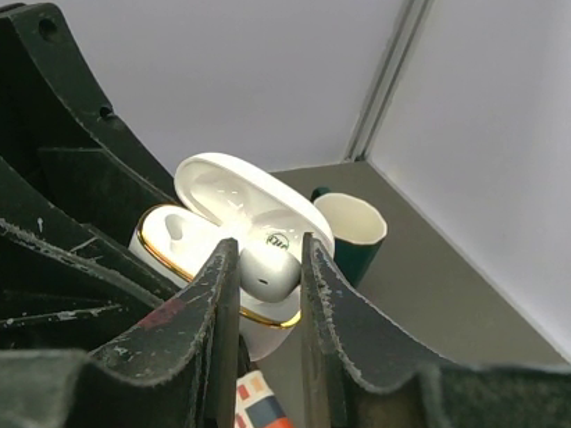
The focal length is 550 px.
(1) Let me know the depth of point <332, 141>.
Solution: ~92.9 cm
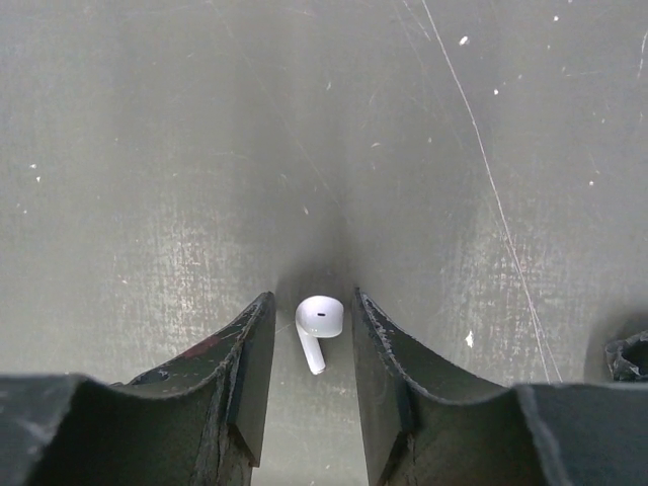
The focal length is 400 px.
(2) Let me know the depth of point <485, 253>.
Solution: ~14.4 cm
